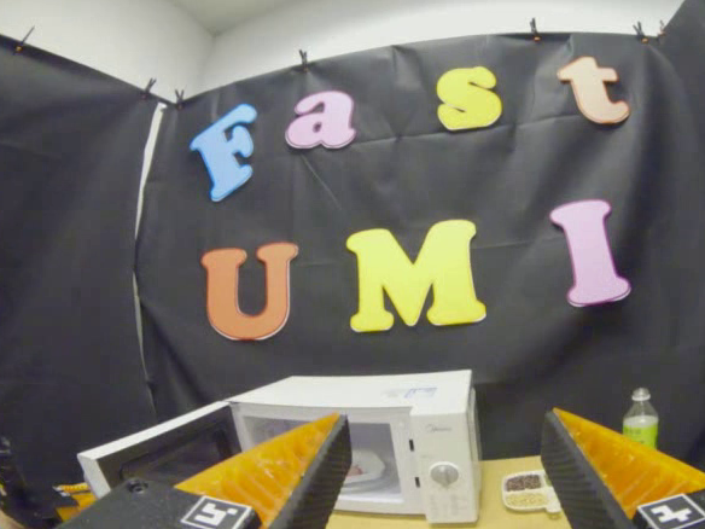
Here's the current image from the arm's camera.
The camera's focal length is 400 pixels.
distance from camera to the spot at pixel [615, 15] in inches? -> 43.2
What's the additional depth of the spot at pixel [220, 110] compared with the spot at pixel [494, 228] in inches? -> 13.1
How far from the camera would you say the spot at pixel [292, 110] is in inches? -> 46.2
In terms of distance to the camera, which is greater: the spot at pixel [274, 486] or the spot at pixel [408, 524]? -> spot at pixel [408, 524]
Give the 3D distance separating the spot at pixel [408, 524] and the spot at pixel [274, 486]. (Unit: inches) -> 23.0
